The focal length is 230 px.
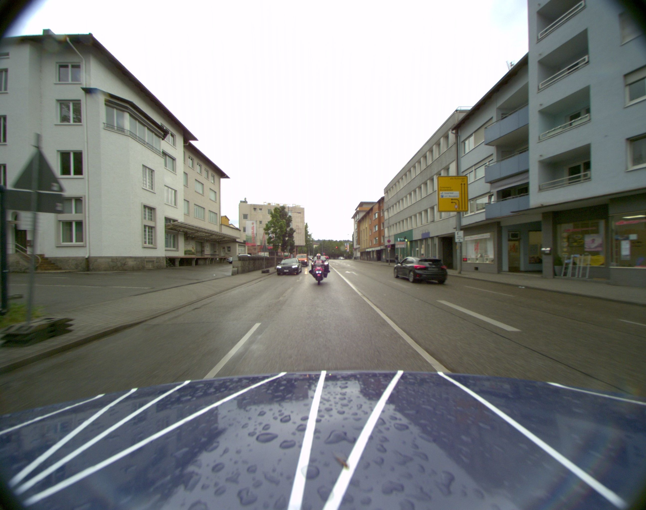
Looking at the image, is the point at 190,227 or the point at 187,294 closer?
the point at 187,294

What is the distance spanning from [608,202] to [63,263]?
34515 millimetres

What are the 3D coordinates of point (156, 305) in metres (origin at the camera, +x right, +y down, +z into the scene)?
(-5.89, 1.67, 7.98)

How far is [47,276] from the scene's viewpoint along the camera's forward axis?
14541 millimetres

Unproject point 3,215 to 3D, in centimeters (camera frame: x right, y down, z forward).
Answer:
(-549, -72, 388)

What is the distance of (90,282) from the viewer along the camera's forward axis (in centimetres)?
1267

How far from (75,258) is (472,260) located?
32.6 meters

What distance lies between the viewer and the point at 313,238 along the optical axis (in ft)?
262

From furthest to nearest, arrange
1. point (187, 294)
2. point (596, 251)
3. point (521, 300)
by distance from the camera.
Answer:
point (596, 251)
point (187, 294)
point (521, 300)

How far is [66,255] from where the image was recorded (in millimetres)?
18058

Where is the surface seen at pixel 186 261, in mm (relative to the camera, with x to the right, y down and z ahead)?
(-18321, 529, 30244)

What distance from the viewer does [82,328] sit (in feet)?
17.4

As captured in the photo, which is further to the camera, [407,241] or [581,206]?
[407,241]

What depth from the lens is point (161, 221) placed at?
75.9 ft

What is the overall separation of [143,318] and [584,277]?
19548mm

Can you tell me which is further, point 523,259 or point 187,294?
point 523,259

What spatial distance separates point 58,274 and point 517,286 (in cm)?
2901

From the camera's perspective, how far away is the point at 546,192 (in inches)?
482

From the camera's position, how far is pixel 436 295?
8917mm

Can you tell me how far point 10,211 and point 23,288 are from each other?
134 cm

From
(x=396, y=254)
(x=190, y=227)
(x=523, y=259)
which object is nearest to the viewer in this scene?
(x=523, y=259)

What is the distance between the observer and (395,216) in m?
38.5

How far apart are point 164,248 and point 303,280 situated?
1727cm
